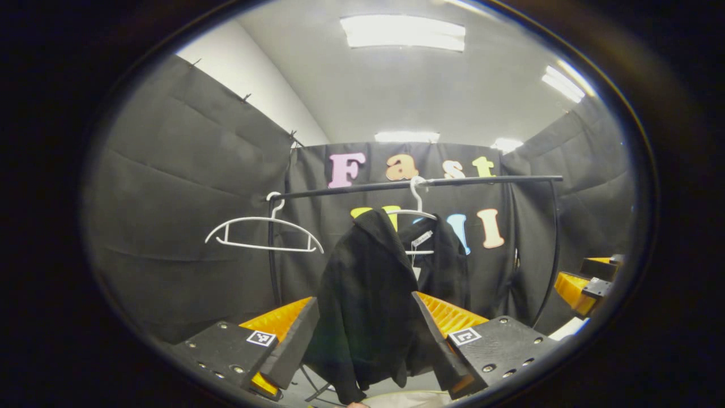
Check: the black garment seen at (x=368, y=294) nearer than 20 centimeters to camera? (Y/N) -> N.
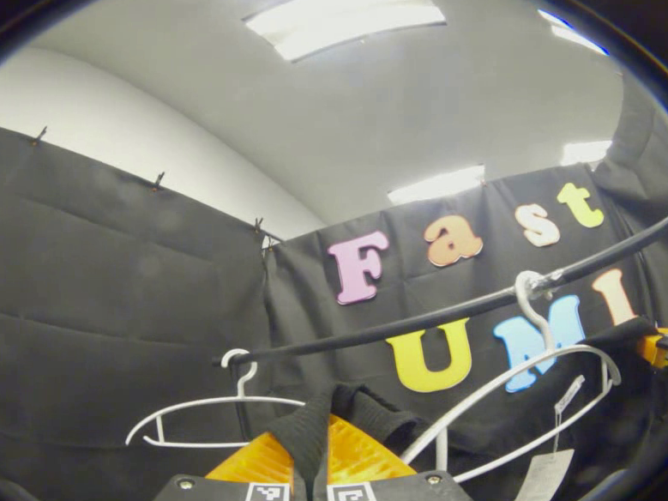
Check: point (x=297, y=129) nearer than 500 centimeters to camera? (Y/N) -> Y.
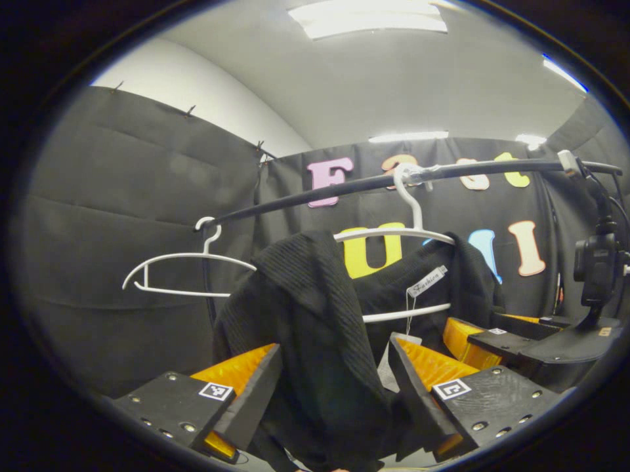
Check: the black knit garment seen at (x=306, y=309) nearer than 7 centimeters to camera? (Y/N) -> N.
